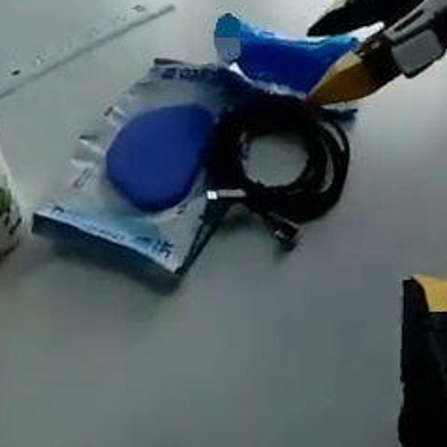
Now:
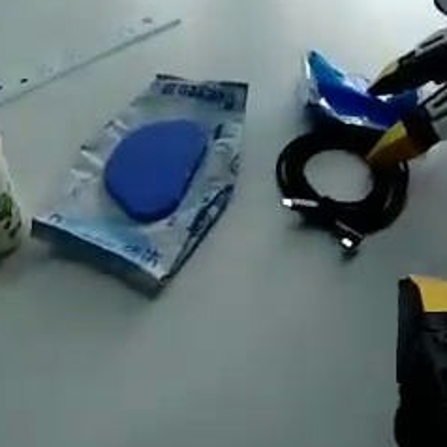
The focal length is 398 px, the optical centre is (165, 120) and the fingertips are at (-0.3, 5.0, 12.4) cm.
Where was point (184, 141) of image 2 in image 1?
[190, 126]
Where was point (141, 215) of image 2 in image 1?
[148, 204]
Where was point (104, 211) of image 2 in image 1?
[108, 201]
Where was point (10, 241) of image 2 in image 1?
[10, 238]
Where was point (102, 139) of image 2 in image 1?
[102, 128]
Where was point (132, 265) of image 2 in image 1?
[144, 258]
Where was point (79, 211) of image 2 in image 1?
[82, 203]
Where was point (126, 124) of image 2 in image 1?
[126, 111]
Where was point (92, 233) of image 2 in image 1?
[98, 226]
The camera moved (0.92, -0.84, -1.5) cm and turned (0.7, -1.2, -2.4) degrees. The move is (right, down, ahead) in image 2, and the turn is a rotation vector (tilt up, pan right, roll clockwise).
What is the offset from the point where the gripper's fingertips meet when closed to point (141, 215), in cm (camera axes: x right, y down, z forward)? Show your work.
Same point in image 1: (148, 204)
Lens distortion: small
With the camera's turn undone = (148, 204) rotated by (-0.7, 1.2, 2.4) degrees = (153, 208)
Disparity in x = 153 − 141 = 12 px
Pixels from centre = 153 − 165 = -12 px
Depth = (focal length × move right − pixels from centre × move ahead) ÷ disparity = (398 × 0.92 − (-12) × (-1.5)) ÷ 12 = (366.16 − 18) ÷ 12 = 348.16 ÷ 12 = 29.0 cm
Right of the camera = (x − centre x) × depth ÷ focal length = (141 − 165) × 29.0 ÷ 398 = -1.7 cm
Down from the camera = (y − centre y) × depth ÷ focal length = (215 − 120) × 29.0 ÷ 398 = 6.9 cm
From the fingertips = (right, down, depth) − fingertips = (-1.7, 6.9, 29.0) − (-0.3, 5.0, 12.4) = (-1.4, 1.9, 16.6) cm
Between the fingers? no
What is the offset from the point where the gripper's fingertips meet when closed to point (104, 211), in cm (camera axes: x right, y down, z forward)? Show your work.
Same point in image 1: (108, 201)
Lens distortion: small
With the camera's turn undone = (108, 201) rotated by (-0.7, 1.2, 2.4) degrees = (113, 204)
Disparity in x = 113 − 104 = 9 px, too small to triangulate
Depth ≈ 29.5 cm
Right of the camera ≈ -4.7 cm
Down from the camera ≈ 6.9 cm
From the fingertips = (right, down, depth) − fingertips = (-4.7, 6.9, 29.5) − (-0.3, 5.0, 12.4) = (-4.4, 1.9, 17.1) cm
Between the fingers? no
